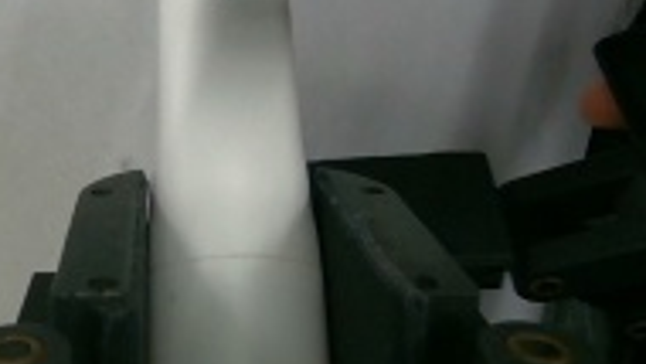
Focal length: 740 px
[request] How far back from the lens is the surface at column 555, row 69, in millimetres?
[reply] 204 mm.
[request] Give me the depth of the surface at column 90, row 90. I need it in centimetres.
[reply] 15.4 cm.
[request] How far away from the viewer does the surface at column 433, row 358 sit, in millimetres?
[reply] 70 mm.
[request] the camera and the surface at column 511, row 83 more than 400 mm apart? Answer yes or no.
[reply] No.
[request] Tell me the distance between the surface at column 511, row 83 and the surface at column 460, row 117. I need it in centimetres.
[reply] 1.8 cm.
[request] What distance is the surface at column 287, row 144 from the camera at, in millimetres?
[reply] 87 mm.
